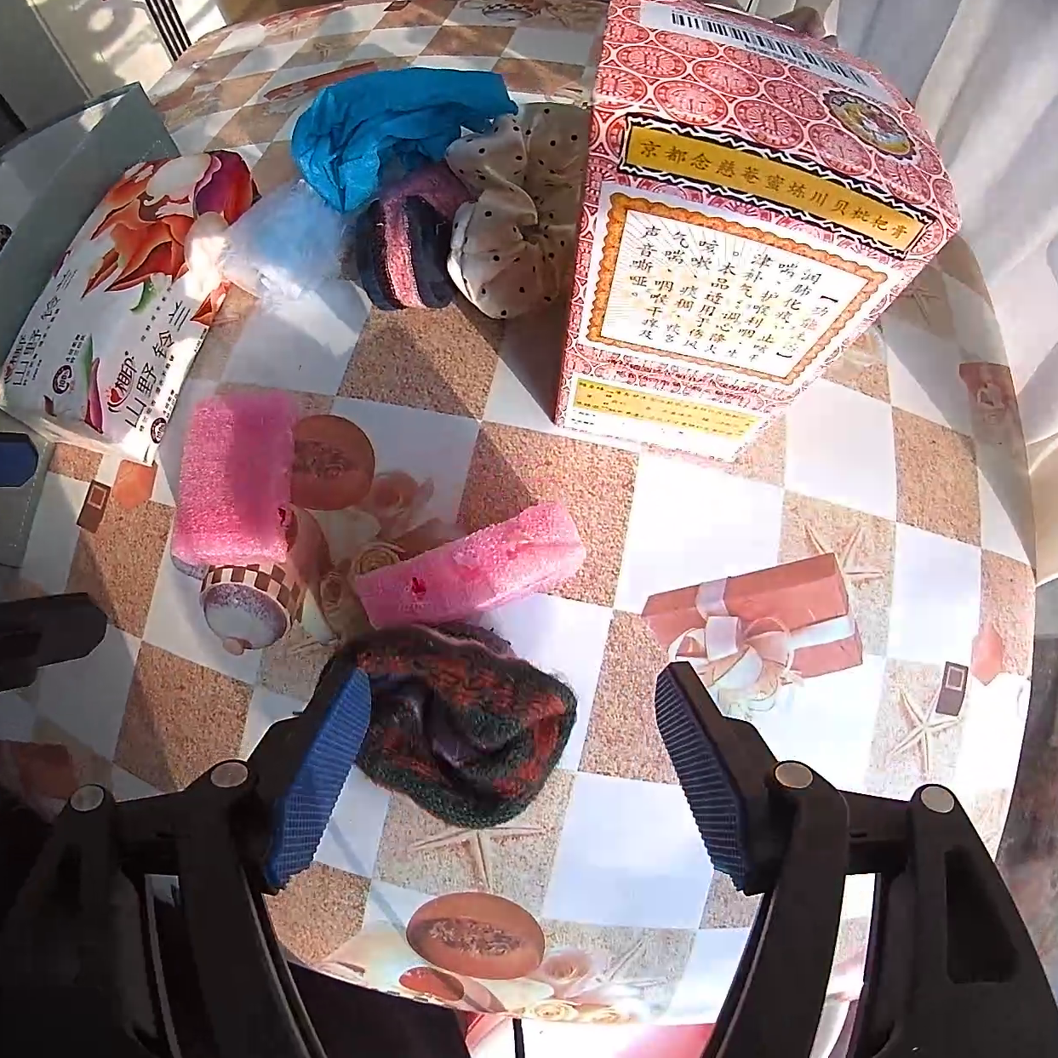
**Question:** What is the 3D position of the pink sponge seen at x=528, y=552 relative to the camera, given as x, y, z in cm with axes x right, y forward, z up?
**Answer:** (0.5, 16.0, -0.6)

